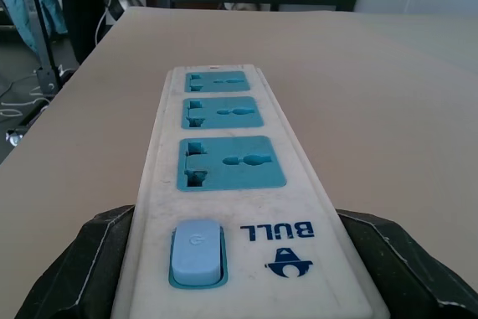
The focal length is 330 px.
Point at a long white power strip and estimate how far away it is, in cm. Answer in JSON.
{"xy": [244, 269], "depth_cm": 7.2}
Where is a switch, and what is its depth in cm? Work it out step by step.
Position in the image: (196, 260)
Opposite edges: (172, 252), (220, 252)
Size in the image = 220 - 172 = 48 px
Real size ~ 1.0 cm
Distance from the camera = focal length * real size / size in the image = 330 * 1.0 / 48 = 6.9 cm
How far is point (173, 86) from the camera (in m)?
0.173
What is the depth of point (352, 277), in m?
0.069
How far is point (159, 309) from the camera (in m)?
0.065
